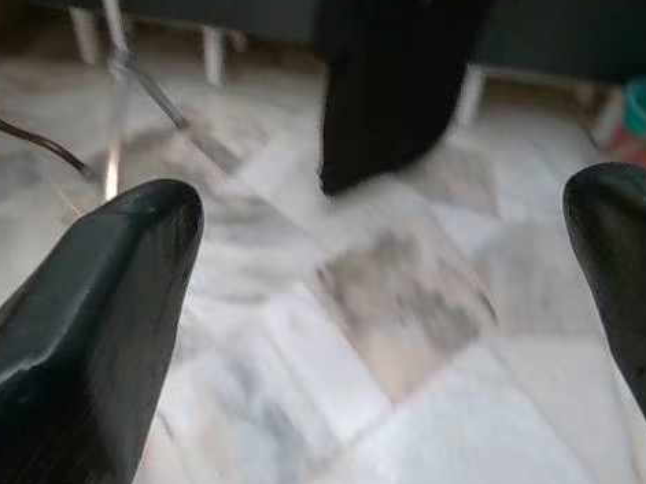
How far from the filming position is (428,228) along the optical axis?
1.149 m

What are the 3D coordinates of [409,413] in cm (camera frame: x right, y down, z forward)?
(13.8, 27.4, 89.7)

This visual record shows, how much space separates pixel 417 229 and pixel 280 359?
0.402 m

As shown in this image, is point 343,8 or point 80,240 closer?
point 80,240

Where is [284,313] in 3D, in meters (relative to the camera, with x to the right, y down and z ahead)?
(-0.071, 0.129, 1.008)

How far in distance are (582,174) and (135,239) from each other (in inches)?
2.98

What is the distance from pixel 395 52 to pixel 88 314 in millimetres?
952

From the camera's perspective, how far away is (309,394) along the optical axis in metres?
0.912

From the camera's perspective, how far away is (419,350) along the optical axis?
96.7cm

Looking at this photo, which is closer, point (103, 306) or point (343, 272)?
point (103, 306)

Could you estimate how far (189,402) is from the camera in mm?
895

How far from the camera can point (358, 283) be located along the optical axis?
1054 mm

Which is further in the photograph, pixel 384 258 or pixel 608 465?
pixel 384 258

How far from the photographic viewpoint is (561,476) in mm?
841

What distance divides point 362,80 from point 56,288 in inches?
36.59

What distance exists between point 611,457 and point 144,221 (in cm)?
97.1

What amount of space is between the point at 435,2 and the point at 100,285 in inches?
37.58

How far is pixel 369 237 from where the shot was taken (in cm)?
112.8

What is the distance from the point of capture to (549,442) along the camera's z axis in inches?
34.38

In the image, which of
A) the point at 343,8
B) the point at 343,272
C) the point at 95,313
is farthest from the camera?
the point at 343,272

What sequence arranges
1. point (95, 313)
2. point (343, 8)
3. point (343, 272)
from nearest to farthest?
point (95, 313) < point (343, 8) < point (343, 272)

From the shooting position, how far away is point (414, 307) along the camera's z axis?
1022 millimetres

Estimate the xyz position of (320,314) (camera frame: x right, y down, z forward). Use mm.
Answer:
(-6, 132, 1008)
